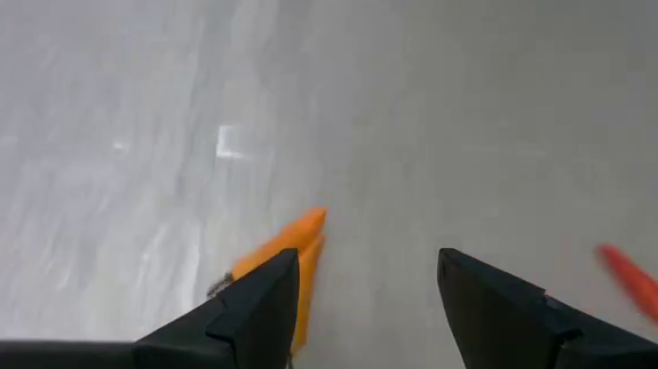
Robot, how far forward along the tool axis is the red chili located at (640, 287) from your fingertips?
8.4 cm
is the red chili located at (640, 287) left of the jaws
no
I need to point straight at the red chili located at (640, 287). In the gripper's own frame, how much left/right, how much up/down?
right: 16.1 cm and down: 5.8 cm
